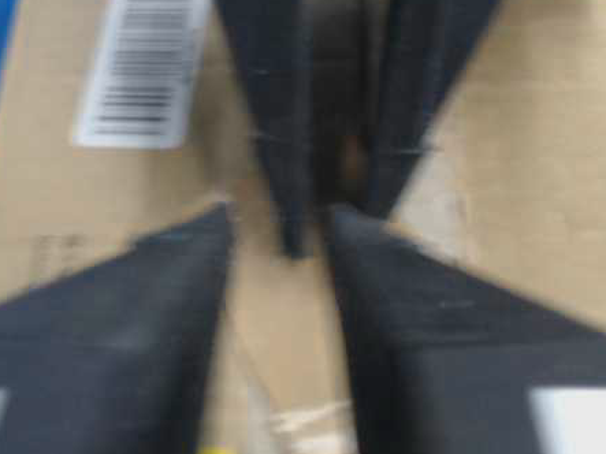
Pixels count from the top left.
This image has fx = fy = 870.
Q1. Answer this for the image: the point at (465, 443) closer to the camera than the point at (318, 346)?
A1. Yep.

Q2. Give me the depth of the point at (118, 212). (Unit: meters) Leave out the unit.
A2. 0.218

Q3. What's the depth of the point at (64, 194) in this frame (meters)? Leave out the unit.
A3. 0.222

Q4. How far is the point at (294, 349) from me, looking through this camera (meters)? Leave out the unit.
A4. 0.197

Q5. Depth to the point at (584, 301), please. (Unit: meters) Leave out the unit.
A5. 0.197

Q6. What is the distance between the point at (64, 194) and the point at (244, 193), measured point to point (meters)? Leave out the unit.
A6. 0.047

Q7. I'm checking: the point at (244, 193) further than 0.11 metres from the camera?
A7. Yep.

